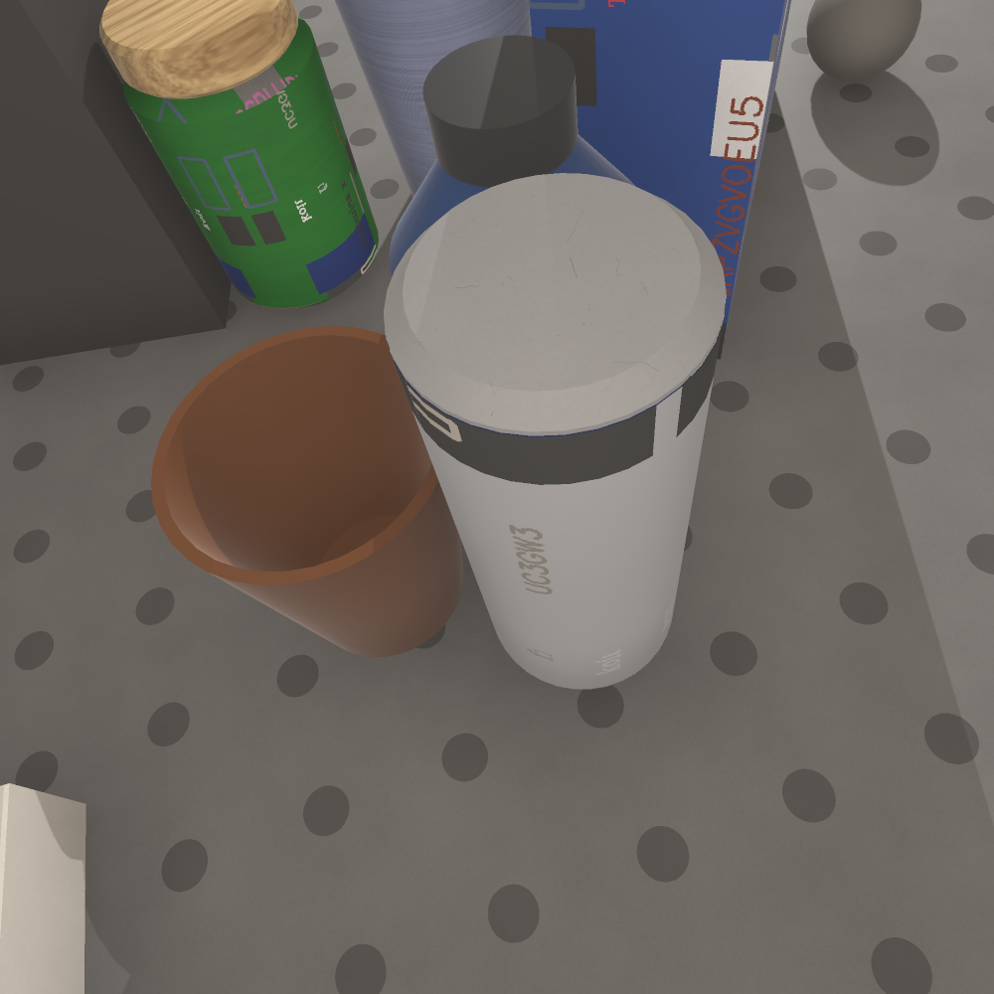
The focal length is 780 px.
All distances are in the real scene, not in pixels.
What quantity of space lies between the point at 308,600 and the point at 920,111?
12.56 inches

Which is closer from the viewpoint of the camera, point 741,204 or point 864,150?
point 741,204

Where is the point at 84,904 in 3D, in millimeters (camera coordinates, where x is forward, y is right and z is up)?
(208, -110, -109)

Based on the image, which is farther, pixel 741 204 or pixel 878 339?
pixel 878 339

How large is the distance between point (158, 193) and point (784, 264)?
0.225 m

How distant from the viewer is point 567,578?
15.1 centimetres

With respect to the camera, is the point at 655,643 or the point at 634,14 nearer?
the point at 634,14

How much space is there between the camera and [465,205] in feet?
0.419

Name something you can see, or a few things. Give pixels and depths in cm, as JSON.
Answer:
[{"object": "can", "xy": [564, 407], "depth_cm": 10.7}, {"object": "jar", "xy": [248, 140], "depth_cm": 24.2}]

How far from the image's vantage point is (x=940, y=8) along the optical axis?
35.3 cm

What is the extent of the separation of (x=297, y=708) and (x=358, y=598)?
0.068 meters

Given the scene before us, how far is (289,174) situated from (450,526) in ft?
0.466

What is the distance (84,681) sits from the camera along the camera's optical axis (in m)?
0.242

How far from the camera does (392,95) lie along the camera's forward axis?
0.890ft

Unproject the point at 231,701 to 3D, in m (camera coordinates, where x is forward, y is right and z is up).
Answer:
(0.232, -0.079, -0.061)

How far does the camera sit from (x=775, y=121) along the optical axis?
0.329 m

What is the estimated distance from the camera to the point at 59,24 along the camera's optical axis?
0.221 metres

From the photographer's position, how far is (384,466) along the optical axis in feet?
0.763
